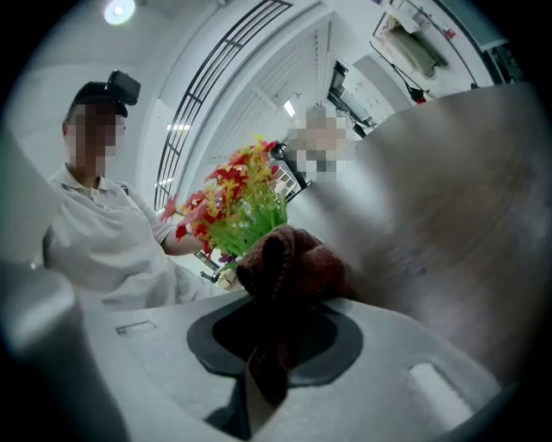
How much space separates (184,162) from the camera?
2.193 m

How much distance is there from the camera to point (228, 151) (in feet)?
10.792

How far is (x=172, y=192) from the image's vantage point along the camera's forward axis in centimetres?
272.4

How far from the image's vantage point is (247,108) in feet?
7.366

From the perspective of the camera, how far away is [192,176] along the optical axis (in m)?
2.440

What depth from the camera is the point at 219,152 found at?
2920 mm

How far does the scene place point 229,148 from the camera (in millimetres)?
3216

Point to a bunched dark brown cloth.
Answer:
(301,264)

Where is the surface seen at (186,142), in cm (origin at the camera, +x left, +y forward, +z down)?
(171.1, 195.9, -150.4)

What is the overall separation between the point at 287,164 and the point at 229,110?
178.4 centimetres

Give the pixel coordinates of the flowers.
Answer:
(236, 208)

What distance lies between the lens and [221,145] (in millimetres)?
2720

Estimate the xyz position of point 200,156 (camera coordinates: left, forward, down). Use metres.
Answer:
(1.475, 2.156, -1.264)
